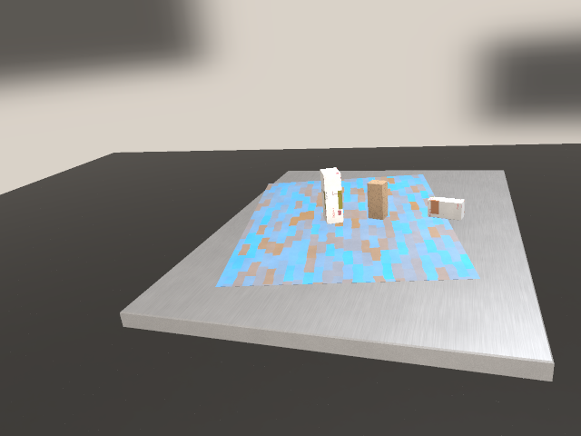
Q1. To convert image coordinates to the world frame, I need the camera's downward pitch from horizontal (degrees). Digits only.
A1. 20

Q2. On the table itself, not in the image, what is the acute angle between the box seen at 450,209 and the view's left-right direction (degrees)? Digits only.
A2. 32

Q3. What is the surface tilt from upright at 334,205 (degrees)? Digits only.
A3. 0

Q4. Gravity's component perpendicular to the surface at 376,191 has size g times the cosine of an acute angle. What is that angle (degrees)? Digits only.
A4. 90

